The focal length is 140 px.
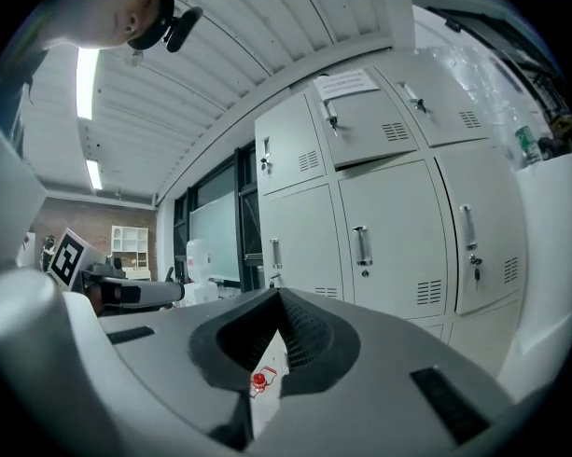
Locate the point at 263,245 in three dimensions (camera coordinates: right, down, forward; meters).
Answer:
(-0.088, 0.068, 0.549)

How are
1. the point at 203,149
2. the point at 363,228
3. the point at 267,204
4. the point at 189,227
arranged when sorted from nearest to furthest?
the point at 363,228, the point at 267,204, the point at 203,149, the point at 189,227

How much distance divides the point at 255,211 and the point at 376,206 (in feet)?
4.848

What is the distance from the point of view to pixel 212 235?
219.1 centimetres

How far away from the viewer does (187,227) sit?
262.1 centimetres

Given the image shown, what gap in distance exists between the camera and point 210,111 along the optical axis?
1357mm

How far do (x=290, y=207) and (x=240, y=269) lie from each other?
1365mm

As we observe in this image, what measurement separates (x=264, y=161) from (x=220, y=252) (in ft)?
6.138

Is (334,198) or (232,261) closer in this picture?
(334,198)

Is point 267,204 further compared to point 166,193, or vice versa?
point 166,193

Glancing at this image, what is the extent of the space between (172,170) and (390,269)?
3.690 m

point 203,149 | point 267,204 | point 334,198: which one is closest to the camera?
point 334,198

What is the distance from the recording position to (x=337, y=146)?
36.8 cm

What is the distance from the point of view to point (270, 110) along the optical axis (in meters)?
0.569

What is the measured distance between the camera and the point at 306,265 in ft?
1.485

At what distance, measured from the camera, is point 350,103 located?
0.351 meters

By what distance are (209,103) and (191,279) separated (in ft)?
6.899

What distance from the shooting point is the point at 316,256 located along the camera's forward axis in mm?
436

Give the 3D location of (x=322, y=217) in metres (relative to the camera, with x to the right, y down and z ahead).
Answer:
(0.114, -0.033, 0.430)

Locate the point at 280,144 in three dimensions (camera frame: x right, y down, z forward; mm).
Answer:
(-22, -348, 524)

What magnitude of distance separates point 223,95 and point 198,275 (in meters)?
2.083

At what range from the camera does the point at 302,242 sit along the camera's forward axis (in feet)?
1.520

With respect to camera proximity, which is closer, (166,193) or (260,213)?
(260,213)
